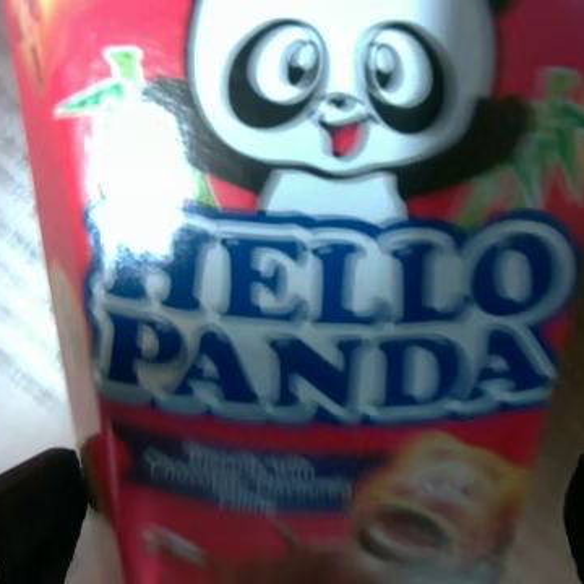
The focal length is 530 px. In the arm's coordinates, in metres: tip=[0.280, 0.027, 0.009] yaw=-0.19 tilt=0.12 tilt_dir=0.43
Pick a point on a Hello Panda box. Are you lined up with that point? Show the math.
Hello Panda box: pixel (320, 161)
Going straight down, the gripper lands at: (316, 478)
Error right in the picture ≈ -0.001 m
Error up in the picture ≈ 0.059 m
Picture right, in the arm's axes = (cos(yaw), sin(yaw)) = (cos(-0.19), sin(-0.19)) = (0.982, -0.189)
Picture up, in the arm's axes = (-sin(yaw), cos(yaw)) = (0.189, 0.982)
Move = error right × picture right + error up × picture up = -0.001 × (0.982, -0.189) + 0.059 × (0.189, 0.982) = (0.010, 0.058) m
New position = tip + move = (0.280, 0.027) + (0.010, 0.058) = (0.290, 0.085) m
Length of the move = √(0.010² + 0.058²) = 0.059 m
Lined up (within 0.02 m)? 0.059 ≥ 0.02, so no
